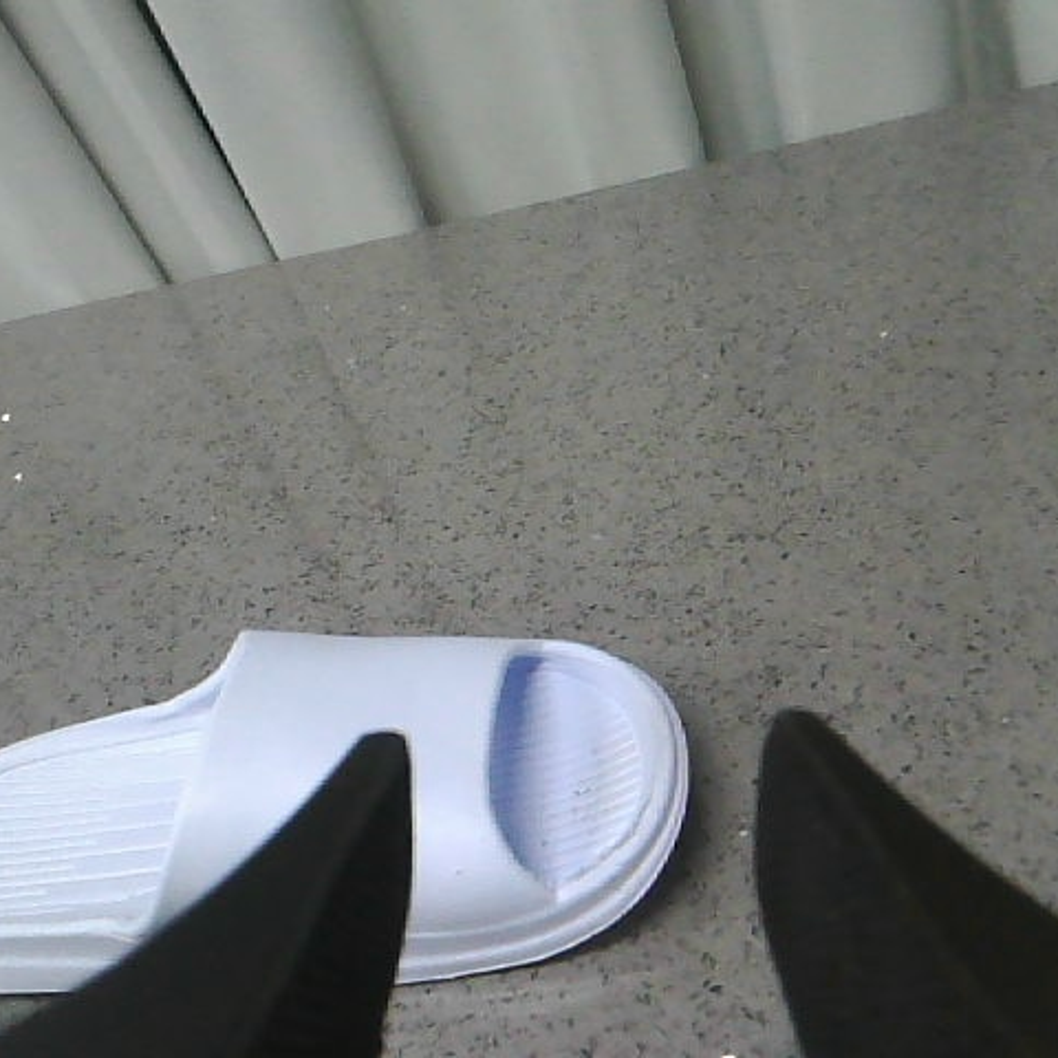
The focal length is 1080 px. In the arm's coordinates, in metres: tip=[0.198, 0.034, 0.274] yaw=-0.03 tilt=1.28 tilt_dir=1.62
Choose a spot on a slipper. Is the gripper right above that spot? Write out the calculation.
Slipper: at (54, 854)
Spot straight below the gripper: below the image
Offset right in the image ≈ -0.196 m
Offset up in the image ≈ 0.116 m
Image right, in the arm's axes = (cos(yaw), sin(yaw)) = (cos(-0.03), sin(-0.03)) = (1.000, -0.030)
Image up, in the arm's axes = (-sin(yaw), cos(yaw)) = (0.030, 1.000)
Move = offset right * image right + offset up * image up = -0.196 * (1.000, -0.030) + 0.116 * (0.030, 1.000) = (-0.193, 0.122) m
Goal = tip + move = (0.198, 0.034) + (-0.193, 0.122) = (0.005, 0.156) m
Distance to move = sqrt((-0.193)^2 + 0.122^2) = 0.228 m
Lined up (within 0.02 m)? 0.228 >= 0.02, so no
